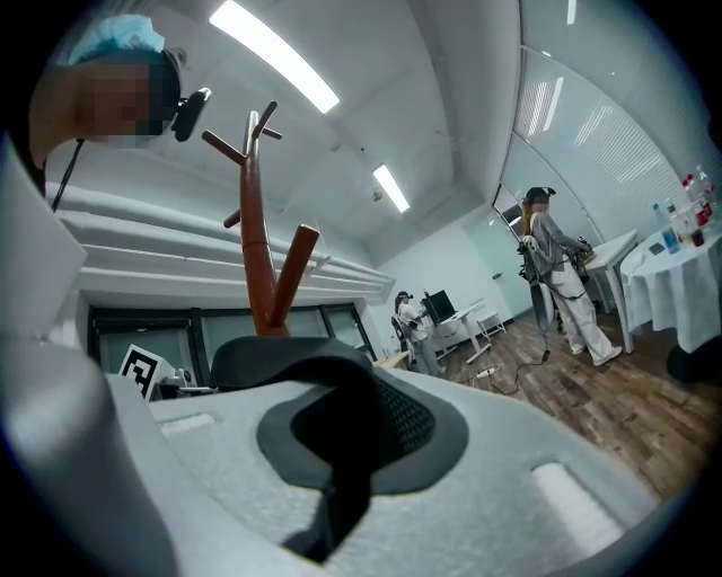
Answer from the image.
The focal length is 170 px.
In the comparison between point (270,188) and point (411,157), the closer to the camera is point (270,188).
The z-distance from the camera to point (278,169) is 191cm.
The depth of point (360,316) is 349cm.
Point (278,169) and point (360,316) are 293cm apart.
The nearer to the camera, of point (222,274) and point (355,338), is point (222,274).
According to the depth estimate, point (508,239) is 301cm from the camera.
